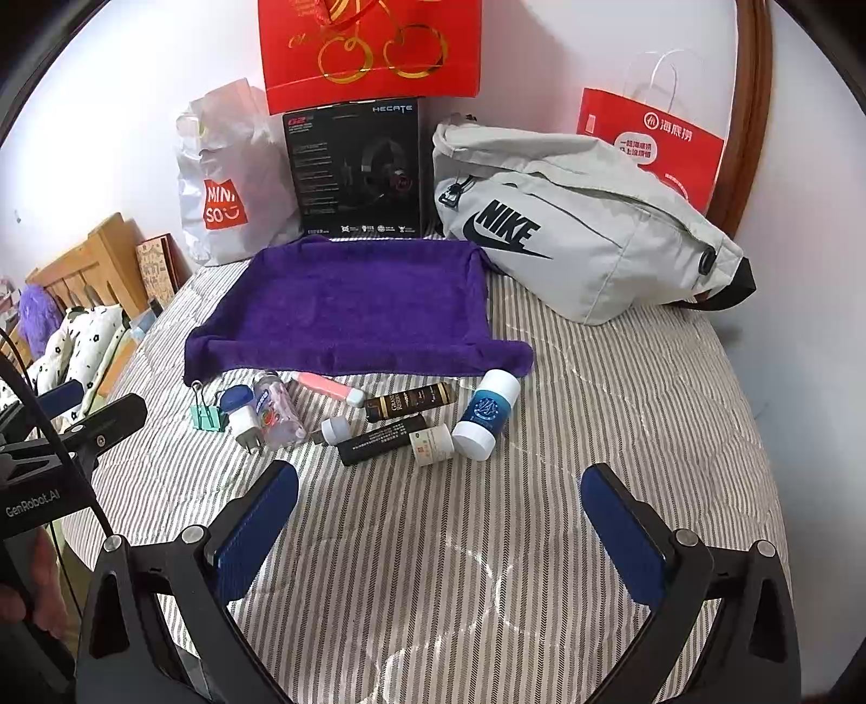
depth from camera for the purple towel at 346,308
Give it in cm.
39.0 centimeters.
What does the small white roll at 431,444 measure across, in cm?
3.2 centimeters.
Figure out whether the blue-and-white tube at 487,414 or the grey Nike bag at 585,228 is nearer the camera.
The blue-and-white tube.
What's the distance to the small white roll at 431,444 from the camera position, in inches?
9.9 inches.
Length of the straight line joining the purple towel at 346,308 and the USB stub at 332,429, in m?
0.176 meters.
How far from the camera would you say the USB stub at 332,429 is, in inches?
10.5 inches.
